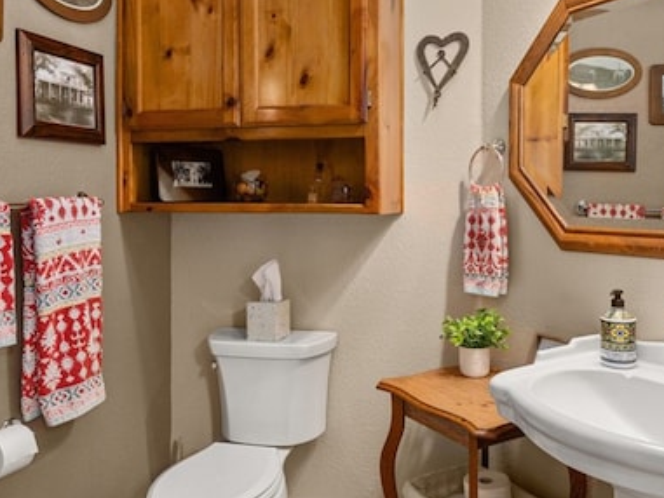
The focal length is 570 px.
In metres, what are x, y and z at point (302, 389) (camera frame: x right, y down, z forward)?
(-0.10, 0.50, 2.07)

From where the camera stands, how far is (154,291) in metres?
2.24

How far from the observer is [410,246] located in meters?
2.03

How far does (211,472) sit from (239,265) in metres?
0.75

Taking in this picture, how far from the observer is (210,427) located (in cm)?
232

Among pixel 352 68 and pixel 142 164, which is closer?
pixel 352 68

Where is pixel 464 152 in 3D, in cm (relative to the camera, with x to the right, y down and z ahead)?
(46, -34, 192)

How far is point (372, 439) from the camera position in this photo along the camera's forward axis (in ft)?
7.00

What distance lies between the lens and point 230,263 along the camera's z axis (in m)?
2.26

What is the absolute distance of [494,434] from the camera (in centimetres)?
144

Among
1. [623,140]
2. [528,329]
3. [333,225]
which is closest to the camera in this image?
[623,140]

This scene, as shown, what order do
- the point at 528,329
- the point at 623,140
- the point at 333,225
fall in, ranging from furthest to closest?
the point at 333,225, the point at 528,329, the point at 623,140

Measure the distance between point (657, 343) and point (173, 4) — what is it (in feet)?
6.03

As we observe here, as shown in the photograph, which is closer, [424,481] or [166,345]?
[424,481]

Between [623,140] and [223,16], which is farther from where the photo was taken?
[223,16]

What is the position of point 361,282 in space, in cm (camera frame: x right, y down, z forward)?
(11, 12, 210)

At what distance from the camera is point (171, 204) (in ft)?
6.65

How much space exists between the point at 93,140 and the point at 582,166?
5.09ft

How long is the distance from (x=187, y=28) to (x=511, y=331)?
59.0 inches

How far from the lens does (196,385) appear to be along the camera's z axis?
2324 mm

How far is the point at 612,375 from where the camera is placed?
1357 millimetres

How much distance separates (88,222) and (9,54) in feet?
1.64

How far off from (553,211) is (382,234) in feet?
2.05
